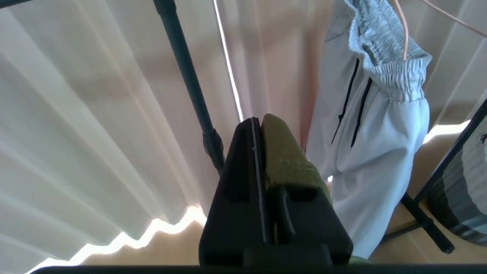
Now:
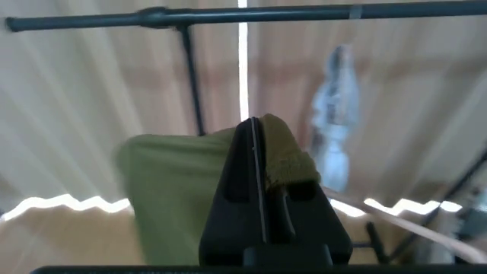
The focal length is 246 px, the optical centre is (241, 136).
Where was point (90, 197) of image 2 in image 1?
[81, 246]
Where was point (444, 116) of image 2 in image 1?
[448, 37]
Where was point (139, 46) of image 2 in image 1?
[86, 45]
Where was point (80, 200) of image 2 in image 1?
[70, 253]
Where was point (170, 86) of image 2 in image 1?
[141, 87]
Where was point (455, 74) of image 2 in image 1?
out of view
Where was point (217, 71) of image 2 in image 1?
[196, 51]
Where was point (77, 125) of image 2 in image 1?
[37, 171]
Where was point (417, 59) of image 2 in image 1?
out of view
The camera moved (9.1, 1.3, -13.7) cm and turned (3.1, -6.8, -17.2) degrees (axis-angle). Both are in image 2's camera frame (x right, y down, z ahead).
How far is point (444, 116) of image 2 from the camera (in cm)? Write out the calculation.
Match in image 1: (448, 37)
Lens distortion: small
Corrected for the turn = (448, 37) rotated by (-3.1, 6.8, 17.2) degrees = (521, 118)
Parallax in x = 521 - 444 = 77 px
Pixels from centre = 521 - 241 = 280 px
Depth = (focal length · move right - pixels from centre · move ahead) / parallax = (246 · 9.1 - 280 · (-13.7)) / 77 = (2238.6 - (-3836)) / 77 = 6074.6 / 77 = 78.9 cm
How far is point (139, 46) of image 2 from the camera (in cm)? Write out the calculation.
Match in image 1: (86, 45)
Lens distortion: small
Corrected for the turn = (86, 45) rotated by (-3.1, 6.8, 17.2) degrees = (155, 30)
Parallax in x = 155 - 139 = 16 px
Pixels from centre = 155 - 241 = -86 px
Depth = (focal length · move right - pixels from centre · move ahead) / parallax = (246 · 9.1 - (-86) · (-13.7)) / 16 = (2238.6 - 1178.2) / 16 = 1060.4 / 16 = 66.3 cm
